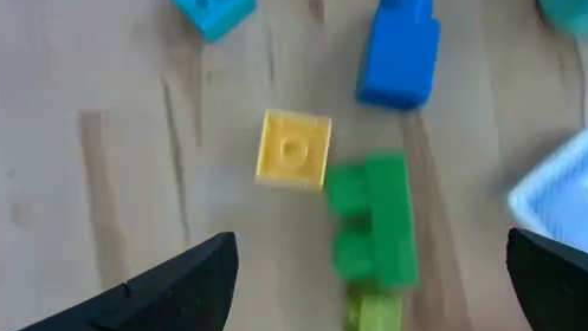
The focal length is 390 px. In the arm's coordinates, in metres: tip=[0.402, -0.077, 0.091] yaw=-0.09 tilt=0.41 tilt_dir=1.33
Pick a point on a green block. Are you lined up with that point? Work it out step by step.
Green block: pixel (370, 232)
Going straight down, the gripper lands at: (356, 232)
Gap right in the image ≈ 0.007 m
Gap up in the image ≈ 0.001 m
Image right, in the arm's axes = (cos(yaw), sin(yaw)) = (cos(-0.09), sin(-0.09)) = (0.996, -0.090)
Image up, in the arm's axes = (-sin(yaw), cos(yaw)) = (0.090, 0.996)
Move = gap right * image right + gap up * image up = 0.007 * (0.996, -0.090) + 0.001 * (0.090, 0.996) = (0.007, 0.000) m
Goal = tip + move = (0.402, -0.077) + (0.007, 0.000) = (0.409, -0.077) m
Distance to move = sqrt(0.007^2 + 0.000^2) = 0.007 m
Lined up (within 0.02 m)? 0.007 < 0.02, so yes
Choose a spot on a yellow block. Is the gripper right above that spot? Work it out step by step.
Yellow block: pixel (292, 148)
Going straight down, the gripper lands at: (356, 232)
Gap right in the image ≈ -0.031 m
Gap up in the image ≈ 0.039 m
Image right, in the arm's axes = (cos(yaw), sin(yaw)) = (cos(-0.09), sin(-0.09)) = (0.996, -0.090)
Image up, in the arm's axes = (-sin(yaw), cos(yaw)) = (0.090, 0.996)
Move = gap right * image right + gap up * image up = -0.031 * (0.996, -0.090) + 0.039 * (0.090, 0.996) = (-0.027, 0.042) m
Goal = tip + move = (0.402, -0.077) + (-0.027, 0.042) = (0.375, -0.035) m
Distance to move = sqrt((-0.027)^2 + 0.042^2) = 0.050 m
Lined up (within 0.02 m)? 0.050 >= 0.02, so no
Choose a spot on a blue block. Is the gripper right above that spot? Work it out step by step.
Blue block: pixel (396, 45)
Going straight down, the gripper lands at: (356, 232)
Gap right in the image ≈ 0.017 m
Gap up in the image ≈ 0.087 m
Image right, in the arm's axes = (cos(yaw), sin(yaw)) = (cos(-0.09), sin(-0.09)) = (0.996, -0.090)
Image up, in the arm's axes = (-sin(yaw), cos(yaw)) = (0.090, 0.996)
Move = gap right * image right + gap up * image up = 0.017 * (0.996, -0.090) + 0.087 * (0.090, 0.996) = (0.025, 0.085) m
Goal = tip + move = (0.402, -0.077) + (0.025, 0.085) = (0.427, 0.008) m
Distance to move = sqrt(0.025^2 + 0.085^2) = 0.089 m
Lined up (within 0.02 m)? 0.089 >= 0.02, so no
